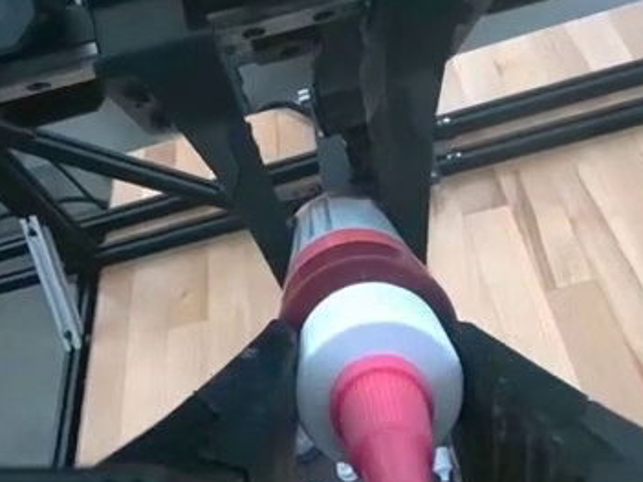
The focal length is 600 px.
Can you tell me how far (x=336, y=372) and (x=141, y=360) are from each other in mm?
575

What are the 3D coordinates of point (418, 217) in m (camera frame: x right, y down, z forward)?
(0.026, -0.006, 0.157)

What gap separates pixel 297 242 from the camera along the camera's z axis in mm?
138

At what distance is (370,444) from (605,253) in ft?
1.76

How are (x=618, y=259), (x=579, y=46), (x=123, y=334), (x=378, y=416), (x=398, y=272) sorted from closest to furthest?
(x=378, y=416), (x=398, y=272), (x=618, y=259), (x=123, y=334), (x=579, y=46)

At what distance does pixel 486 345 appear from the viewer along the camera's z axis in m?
0.10

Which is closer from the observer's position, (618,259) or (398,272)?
(398,272)

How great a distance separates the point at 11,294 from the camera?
0.75 metres

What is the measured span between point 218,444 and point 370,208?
9.0 cm

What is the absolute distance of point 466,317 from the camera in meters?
0.55

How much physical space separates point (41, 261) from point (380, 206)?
0.59 metres

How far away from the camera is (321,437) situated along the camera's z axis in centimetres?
9.5

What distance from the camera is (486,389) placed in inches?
3.31

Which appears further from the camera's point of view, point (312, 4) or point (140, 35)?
point (312, 4)

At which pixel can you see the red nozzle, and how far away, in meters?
(383, 435), 0.079 meters

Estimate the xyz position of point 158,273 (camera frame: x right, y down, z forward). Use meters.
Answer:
(-0.191, 0.039, 0.690)

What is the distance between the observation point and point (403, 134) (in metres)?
0.15

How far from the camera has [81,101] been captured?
183mm
